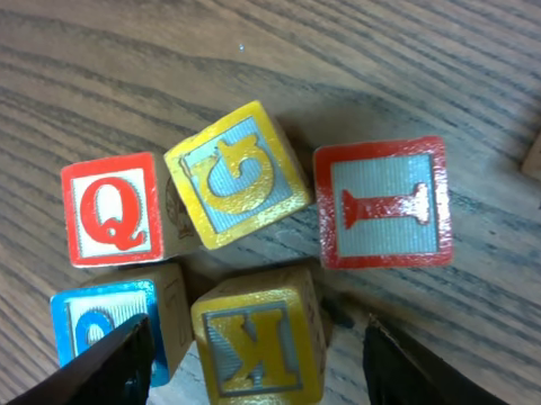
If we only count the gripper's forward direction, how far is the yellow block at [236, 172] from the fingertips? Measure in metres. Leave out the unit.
0.014
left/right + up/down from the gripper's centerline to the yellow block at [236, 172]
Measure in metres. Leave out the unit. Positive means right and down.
-0.005, -0.040
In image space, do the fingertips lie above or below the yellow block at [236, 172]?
below
